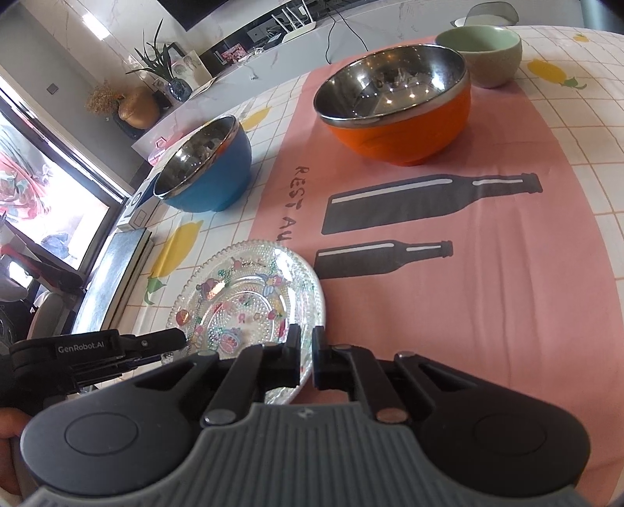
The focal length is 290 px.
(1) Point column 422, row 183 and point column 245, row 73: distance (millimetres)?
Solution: 1568 mm.
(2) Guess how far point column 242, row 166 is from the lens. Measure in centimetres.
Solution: 29.5 cm.
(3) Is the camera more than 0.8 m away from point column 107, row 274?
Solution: No.
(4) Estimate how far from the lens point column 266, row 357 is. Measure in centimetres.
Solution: 9.3 cm.
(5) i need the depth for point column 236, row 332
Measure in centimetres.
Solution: 21.1 cm.
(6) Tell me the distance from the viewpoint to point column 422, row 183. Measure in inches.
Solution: 8.1 in.
